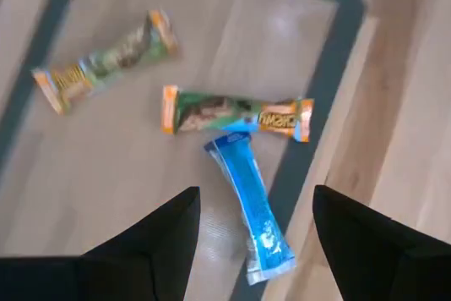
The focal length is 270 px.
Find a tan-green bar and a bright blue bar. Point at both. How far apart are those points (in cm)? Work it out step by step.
Tan-green bar: pixel (236, 114), depth ≈ 23.9 cm
Bright blue bar: pixel (252, 205), depth ≈ 22.4 cm
Offset across the image ≈ 7.7 cm
Depth offset = 23.9 - 22.4 = 1.5 cm
Total distance = √(offset across the image² + depth offset²) = √(7.7² + 1.5²) = 7.8 cm
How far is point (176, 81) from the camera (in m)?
0.258
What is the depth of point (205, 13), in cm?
26.1
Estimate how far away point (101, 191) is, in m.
0.255
